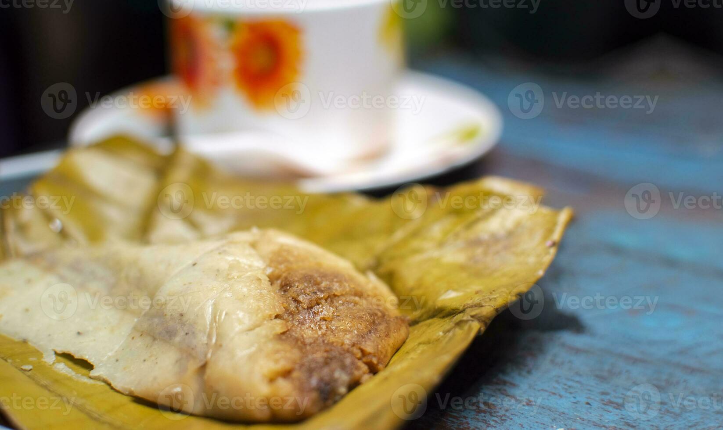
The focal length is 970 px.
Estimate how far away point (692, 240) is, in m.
0.259
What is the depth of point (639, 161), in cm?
31.6
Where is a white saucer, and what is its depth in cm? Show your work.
Location: (404, 161)
Endpoints: (71, 141), (499, 132)
Apparent size = sqrt((499 - 71)^2 + (141 - 132)^2) = 428 px
Physical size ≈ 14.2 cm
Depth = focal length * physical size / apparent size = 970 * 14.2 / 428 = 32.2 cm
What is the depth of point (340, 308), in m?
0.205
